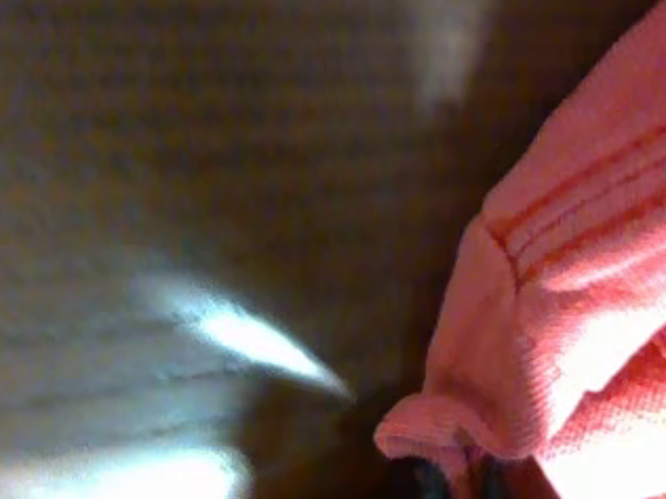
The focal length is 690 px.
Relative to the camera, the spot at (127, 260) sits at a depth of 75 millimetres.
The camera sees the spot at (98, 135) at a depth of 68 millimetres.
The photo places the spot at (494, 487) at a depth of 75 millimetres.
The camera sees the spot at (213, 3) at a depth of 64 millimetres.
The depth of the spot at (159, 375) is 83 millimetres.
